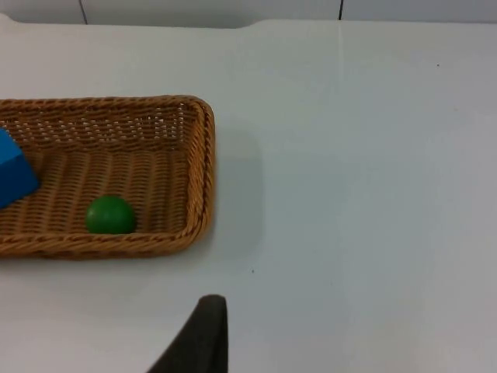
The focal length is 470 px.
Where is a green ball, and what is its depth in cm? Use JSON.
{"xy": [109, 214], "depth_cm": 43.0}
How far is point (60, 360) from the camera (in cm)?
39.4
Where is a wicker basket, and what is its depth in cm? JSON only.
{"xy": [144, 151], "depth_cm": 53.2}
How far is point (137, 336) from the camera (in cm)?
40.6
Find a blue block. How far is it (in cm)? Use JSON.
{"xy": [18, 178], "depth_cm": 47.0}
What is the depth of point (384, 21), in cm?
72.2
